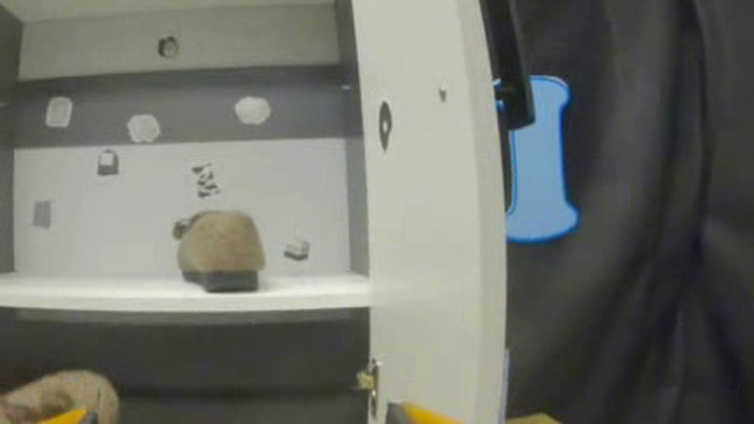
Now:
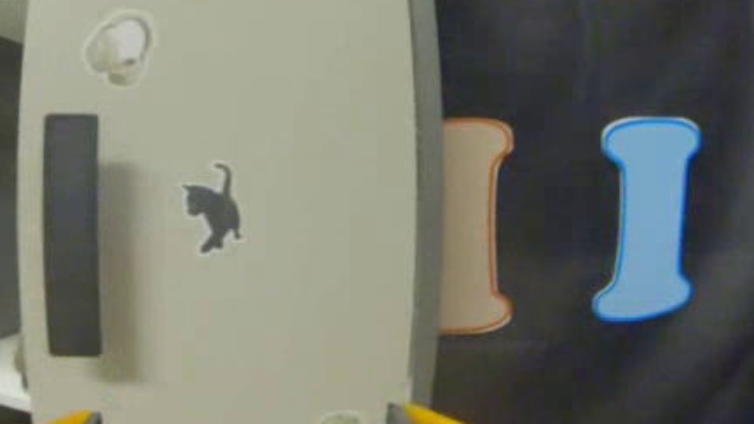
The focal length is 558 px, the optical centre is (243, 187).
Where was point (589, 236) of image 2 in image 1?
hidden
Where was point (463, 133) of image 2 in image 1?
hidden
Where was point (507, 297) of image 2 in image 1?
hidden
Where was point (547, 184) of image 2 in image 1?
hidden
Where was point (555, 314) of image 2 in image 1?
hidden
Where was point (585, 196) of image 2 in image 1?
hidden
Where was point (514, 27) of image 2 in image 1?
hidden
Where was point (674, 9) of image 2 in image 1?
out of view
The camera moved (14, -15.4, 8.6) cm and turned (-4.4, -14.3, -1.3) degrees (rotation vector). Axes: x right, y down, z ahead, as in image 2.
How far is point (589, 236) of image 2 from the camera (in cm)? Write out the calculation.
In image 1: hidden, so can't triangulate
Depth: about 64.0 cm
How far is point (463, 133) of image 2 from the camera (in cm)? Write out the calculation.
In image 1: hidden, so can't triangulate
Depth: about 67.8 cm
